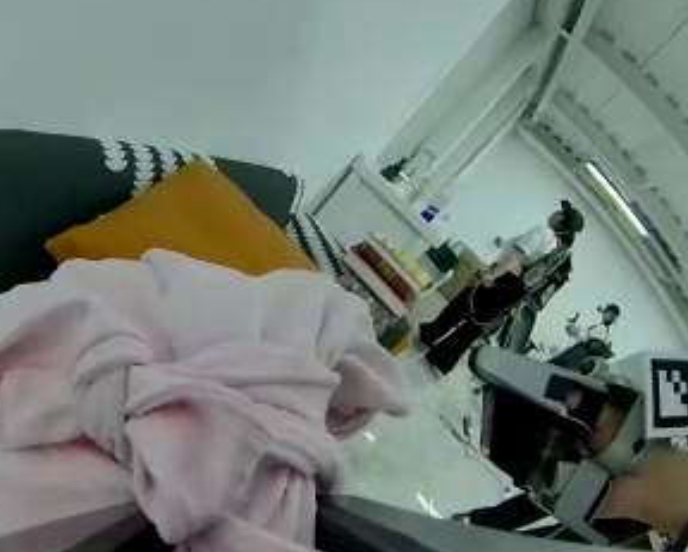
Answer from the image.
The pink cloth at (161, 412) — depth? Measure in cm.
8.4 centimetres
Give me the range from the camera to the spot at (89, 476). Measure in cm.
7.6 centimetres
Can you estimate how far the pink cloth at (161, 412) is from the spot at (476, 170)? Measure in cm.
534.6 centimetres
